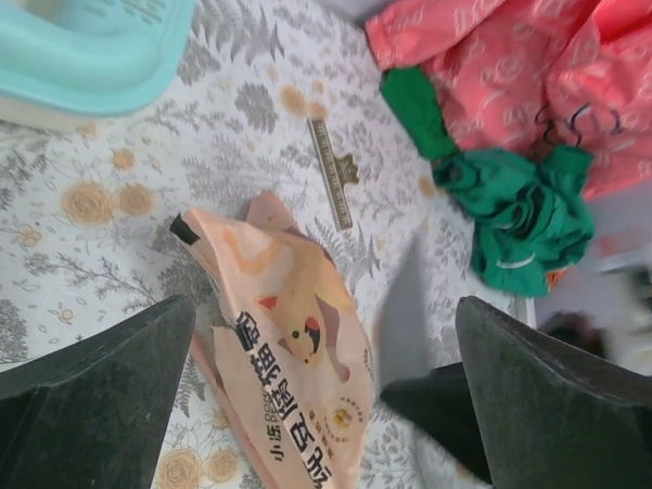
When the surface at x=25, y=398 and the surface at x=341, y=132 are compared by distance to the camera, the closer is the surface at x=25, y=398.
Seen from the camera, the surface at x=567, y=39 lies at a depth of 62.7 cm.
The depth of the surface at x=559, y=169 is 79.0 cm.
